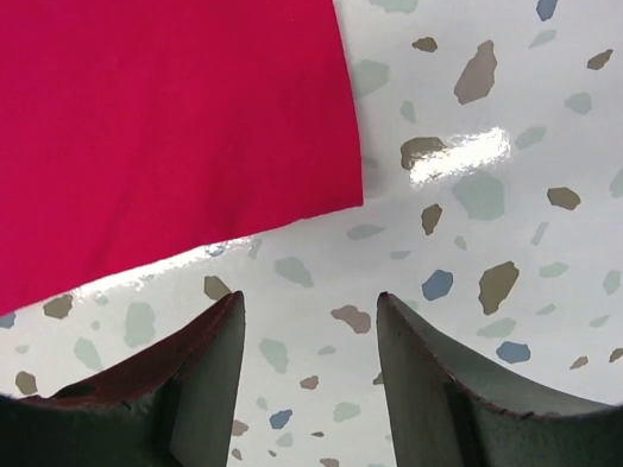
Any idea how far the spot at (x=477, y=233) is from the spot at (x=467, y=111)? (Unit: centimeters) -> My estimate is 5.1 centimeters.
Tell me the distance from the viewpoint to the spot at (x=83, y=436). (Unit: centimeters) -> Somewhere near 4.7 centimeters.
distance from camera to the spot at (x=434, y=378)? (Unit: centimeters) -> 8.1 centimeters, roughly.
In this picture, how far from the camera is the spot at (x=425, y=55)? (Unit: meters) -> About 0.172 meters.
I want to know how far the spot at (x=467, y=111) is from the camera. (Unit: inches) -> 7.0 inches, roughly.
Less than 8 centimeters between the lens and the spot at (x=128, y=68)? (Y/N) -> N
